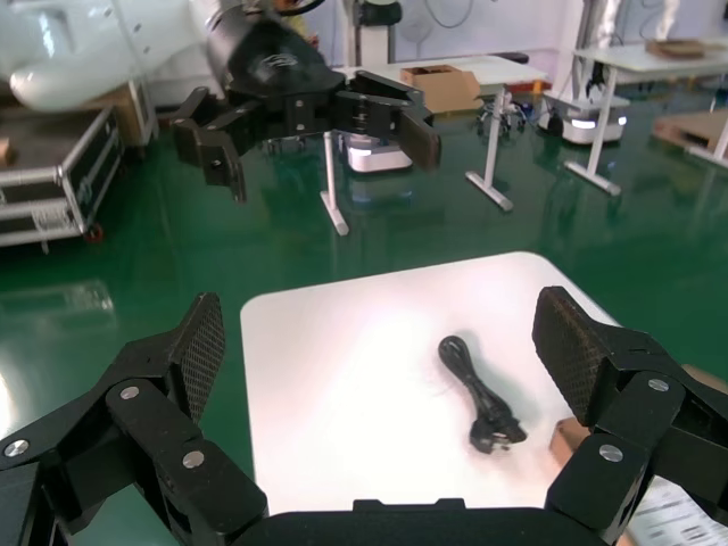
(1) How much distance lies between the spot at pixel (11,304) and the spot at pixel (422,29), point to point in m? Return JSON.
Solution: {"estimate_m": 3.23}
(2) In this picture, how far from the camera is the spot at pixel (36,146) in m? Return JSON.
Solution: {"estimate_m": 2.42}
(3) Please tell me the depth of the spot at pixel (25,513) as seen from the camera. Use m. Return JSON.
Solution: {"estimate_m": 0.07}
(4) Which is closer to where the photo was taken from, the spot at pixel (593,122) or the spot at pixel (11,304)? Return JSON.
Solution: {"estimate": "spot at pixel (11,304)"}
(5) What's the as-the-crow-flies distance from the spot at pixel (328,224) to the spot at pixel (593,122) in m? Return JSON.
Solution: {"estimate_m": 2.07}
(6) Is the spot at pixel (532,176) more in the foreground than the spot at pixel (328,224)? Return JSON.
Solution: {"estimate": false}
